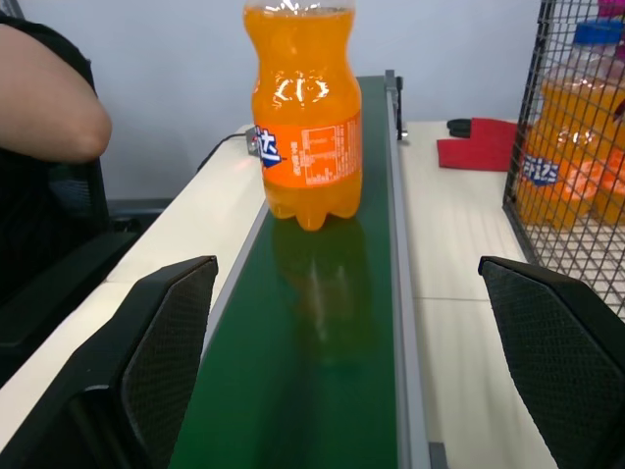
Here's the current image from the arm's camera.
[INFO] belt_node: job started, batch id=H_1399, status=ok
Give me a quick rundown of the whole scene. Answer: A bottle of orange drink stands on a green conveyor belt running along a pale table, with two black gripper fingers in the foreground. On the right there's a black wire mesh basket with more orange drink in it and a red item lying nearby. Someone's arm is visible on the left, against a plain light wall.
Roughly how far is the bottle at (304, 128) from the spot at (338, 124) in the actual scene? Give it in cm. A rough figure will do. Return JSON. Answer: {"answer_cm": 2}
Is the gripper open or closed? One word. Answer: Open
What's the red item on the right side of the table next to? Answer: It's lying on the pale tabletop next to the black wire mesh basket.
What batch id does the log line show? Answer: The batch id is H_1399.
